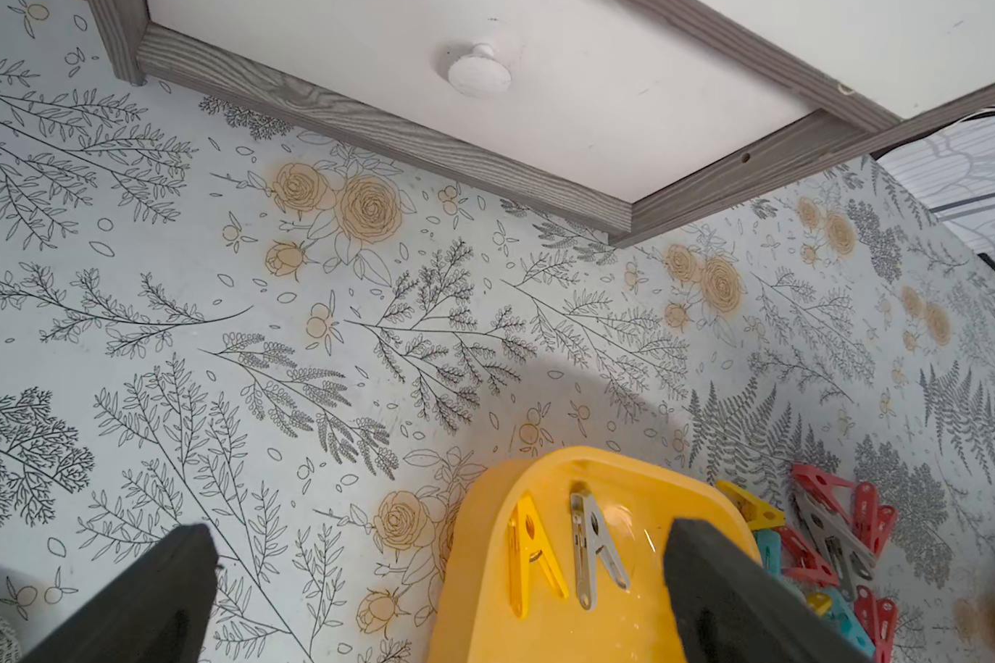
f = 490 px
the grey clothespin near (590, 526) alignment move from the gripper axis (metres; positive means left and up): (-0.090, -0.164)
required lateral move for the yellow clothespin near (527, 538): right
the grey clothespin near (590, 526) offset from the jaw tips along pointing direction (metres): 0.125
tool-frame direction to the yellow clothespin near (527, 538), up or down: down
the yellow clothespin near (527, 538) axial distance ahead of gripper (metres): 0.112
